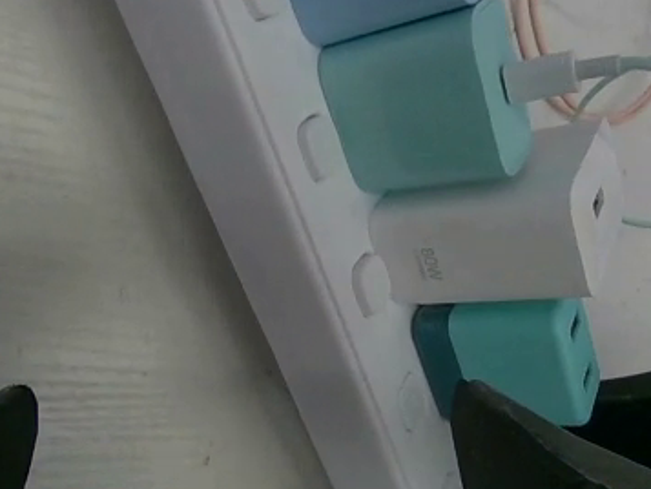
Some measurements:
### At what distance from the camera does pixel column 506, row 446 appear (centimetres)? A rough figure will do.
12 cm or so.

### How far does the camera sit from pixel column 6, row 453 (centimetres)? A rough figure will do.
Maybe 13 cm.

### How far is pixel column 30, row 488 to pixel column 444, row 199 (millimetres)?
The distance is about 137 mm.

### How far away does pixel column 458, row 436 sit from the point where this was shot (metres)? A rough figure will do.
Looks like 0.14 m.

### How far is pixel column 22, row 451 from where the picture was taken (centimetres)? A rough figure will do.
Roughly 13 cm.

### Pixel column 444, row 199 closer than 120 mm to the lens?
no

